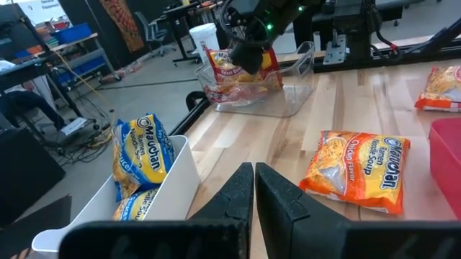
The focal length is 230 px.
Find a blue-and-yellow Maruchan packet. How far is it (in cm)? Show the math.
Position in the image: (142, 146)
Opposite edges: (138, 118), (146, 189)
Span in pixels = √((146 − 138)² + (189 − 118)²) = 71 px
Real span ≈ 10.6 cm
Distance = focal length × real span / span in pixels = 230 × 10.6 / 71 = 34.3 cm
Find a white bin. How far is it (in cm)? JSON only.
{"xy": [173, 198], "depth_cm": 30.5}
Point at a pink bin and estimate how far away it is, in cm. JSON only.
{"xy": [445, 126], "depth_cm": 25.6}
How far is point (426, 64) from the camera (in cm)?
51.3
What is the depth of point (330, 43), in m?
0.711
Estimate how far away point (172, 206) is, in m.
0.302
